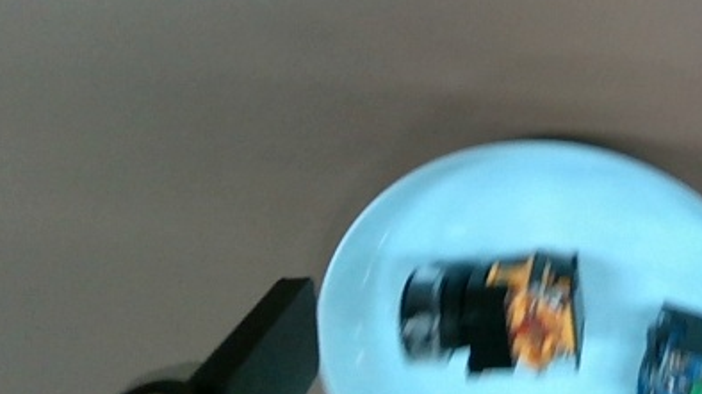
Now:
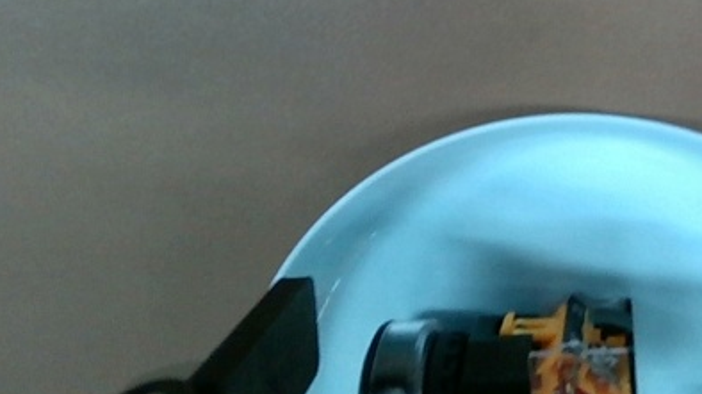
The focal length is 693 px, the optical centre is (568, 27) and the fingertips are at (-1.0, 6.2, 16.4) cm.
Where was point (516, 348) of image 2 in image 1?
[498, 289]
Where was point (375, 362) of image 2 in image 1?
[408, 297]
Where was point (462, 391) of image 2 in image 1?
[464, 316]
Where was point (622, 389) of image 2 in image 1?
[566, 315]
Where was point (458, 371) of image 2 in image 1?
[461, 303]
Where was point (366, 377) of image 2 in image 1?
[403, 306]
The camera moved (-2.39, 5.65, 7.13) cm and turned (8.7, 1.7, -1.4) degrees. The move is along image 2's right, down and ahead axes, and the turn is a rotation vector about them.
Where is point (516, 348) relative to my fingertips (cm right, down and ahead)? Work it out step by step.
In image 1: (498, 289)
Lens distortion: small
With the camera's turn undone = (498, 289) rotated by (-8.7, -1.7, 1.4) degrees = (463, 417)
Parallax in y = 417 - 348 = 69 px
Pixels from centre = 417 - 27 = 390 px
Depth = (focal length * move down - pixels from centre * move ahead) / parallax = (693 * 5.65 - 390 * 7.13) / 69 = (3915.45 - 2780.7) / 69 = 1134.75 / 69 = 16.4 cm
Right of the camera = (x - centre x) * depth / focal length = (516 - 568) * 16.4 / 693 = -1.2 cm
Down from the camera = (y - centre y) * depth / focal length = (348 - 27) * 16.4 / 693 = 7.6 cm
Offset = (right, down, depth) - fingertips = (-1.2, 7.6, 16.4) - (-1.0, 6.2, 16.4) = (-0.2, 1.4, 0.0) cm
Between the fingers? maybe
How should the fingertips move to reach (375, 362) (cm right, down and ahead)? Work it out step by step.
In image 1: (408, 297)
Lens distortion: small
With the camera's turn undone = (408, 297) rotated by (-8.7, -1.7, 1.4) degrees = (365, 425)
Parallax in y = 425 - 362 = 63 px
Pixels from centre = 425 - 27 = 398 px
Depth = (focal length * move down - pixels from centre * move ahead) / parallax = (693 * 5.65 - 398 * 7.13) / 63 = (3915.45 - 2837.74) / 63 = 1077.71 / 63 = 17.1 cm
Right of the camera = (x - centre x) * depth / focal length = (375 - 568) * 17.1 / 693 = -4.8 cm
Down from the camera = (y - centre y) * depth / focal length = (362 - 27) * 17.1 / 693 = 8.3 cm
Offset = (right, down, depth) - fingertips = (-4.8, 8.3, 17.1) - (-1.0, 6.2, 16.4) = (-3.8, 2.1, 0.7) cm
Between the fingers? no
